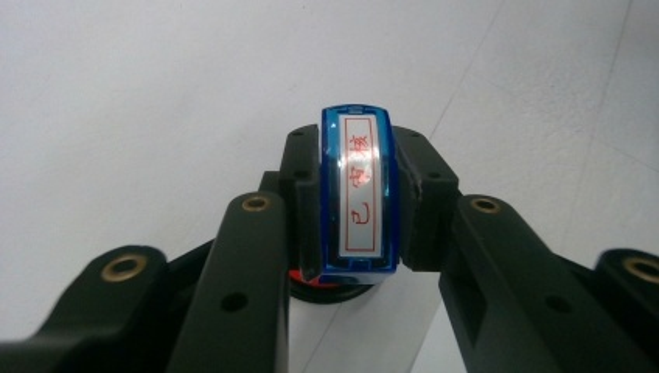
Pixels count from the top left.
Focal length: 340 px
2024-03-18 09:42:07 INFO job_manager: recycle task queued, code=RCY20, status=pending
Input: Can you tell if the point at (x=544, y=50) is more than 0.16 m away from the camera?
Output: yes
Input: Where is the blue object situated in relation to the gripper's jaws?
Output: Between the two black jaws.
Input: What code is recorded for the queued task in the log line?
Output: The recorded code is RCY20.
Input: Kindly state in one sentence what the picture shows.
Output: The picture shows a black robotic gripper grasping a blue, see-through item with a red-and-white label above a pale surface.
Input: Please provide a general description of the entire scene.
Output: A black two-fingered gripper holds a translucent blue object bearing a white label with red characters and a red border. Beneath the object, a dark rounded base with a bit of red is partly visible. The background is a plain, pale surface with several faint lines.
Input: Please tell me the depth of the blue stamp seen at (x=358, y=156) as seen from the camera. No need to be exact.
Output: 0.10 m
